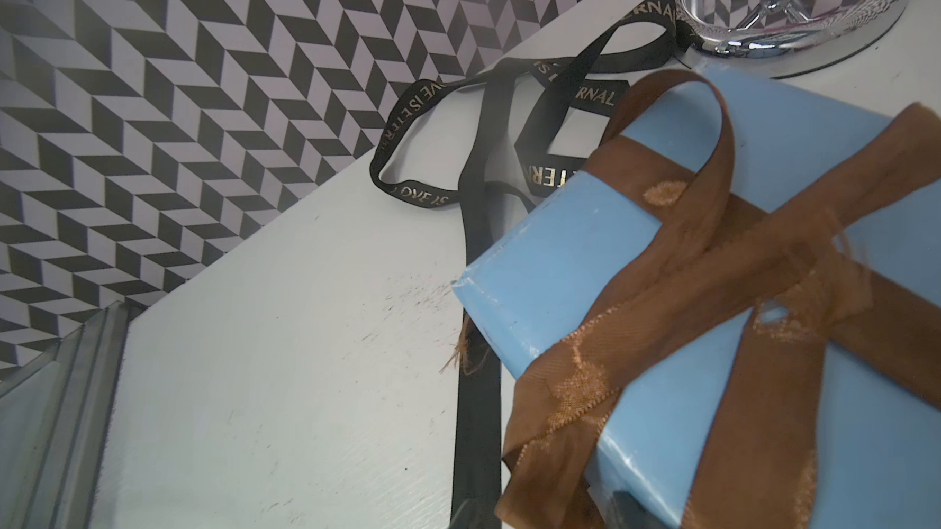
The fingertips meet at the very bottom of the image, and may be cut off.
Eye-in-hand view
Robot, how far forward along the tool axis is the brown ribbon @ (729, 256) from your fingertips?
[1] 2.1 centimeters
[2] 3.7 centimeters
[2]
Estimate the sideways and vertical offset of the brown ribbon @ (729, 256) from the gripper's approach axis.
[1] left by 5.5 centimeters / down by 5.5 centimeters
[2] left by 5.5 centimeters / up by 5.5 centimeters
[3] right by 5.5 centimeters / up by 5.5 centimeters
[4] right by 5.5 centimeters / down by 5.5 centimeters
[3]
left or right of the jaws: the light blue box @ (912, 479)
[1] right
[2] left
[1]
